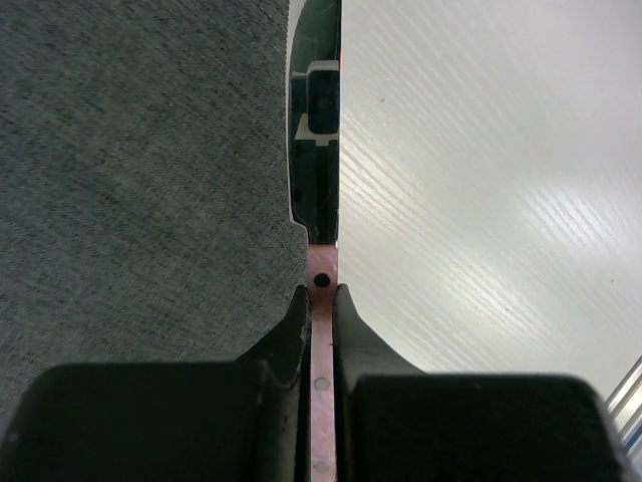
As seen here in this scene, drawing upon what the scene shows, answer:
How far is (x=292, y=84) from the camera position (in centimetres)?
12.2

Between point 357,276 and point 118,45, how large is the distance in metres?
0.141

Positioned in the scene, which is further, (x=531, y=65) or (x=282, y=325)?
(x=531, y=65)

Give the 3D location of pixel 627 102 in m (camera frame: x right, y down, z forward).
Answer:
(0.183, -0.086, 0.237)

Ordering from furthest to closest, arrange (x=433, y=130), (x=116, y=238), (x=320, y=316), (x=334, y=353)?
(x=433, y=130) → (x=116, y=238) → (x=320, y=316) → (x=334, y=353)

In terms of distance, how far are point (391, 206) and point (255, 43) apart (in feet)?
0.316

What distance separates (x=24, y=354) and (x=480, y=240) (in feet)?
0.740

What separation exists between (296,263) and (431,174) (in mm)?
83

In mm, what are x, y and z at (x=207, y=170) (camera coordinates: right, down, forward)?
(-49, -30, 162)

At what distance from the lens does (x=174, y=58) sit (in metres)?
0.147

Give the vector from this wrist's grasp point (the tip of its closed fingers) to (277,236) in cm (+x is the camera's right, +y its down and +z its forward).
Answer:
(-2.1, -2.2, 3.0)

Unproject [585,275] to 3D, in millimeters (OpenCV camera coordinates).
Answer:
(176, 22, 265)

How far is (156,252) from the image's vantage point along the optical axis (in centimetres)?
16.3

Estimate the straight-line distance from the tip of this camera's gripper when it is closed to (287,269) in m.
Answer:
0.040

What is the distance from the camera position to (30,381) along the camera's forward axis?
0.159 metres

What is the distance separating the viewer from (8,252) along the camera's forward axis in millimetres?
145

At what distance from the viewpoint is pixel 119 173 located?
0.151m

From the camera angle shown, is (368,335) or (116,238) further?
(116,238)

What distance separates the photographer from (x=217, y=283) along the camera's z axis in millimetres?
176

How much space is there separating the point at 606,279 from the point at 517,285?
8.4cm

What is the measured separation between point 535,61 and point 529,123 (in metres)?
0.031

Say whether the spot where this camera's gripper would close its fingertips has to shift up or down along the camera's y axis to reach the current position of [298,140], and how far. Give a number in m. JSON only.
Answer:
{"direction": "up", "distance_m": 0.052}

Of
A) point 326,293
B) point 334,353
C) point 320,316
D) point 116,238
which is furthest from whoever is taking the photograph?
point 116,238

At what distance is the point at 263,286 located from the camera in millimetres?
184

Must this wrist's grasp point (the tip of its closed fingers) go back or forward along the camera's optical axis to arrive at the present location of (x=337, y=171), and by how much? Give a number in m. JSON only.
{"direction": "back", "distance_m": 0.019}

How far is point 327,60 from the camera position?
120 mm

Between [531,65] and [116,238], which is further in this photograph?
[531,65]
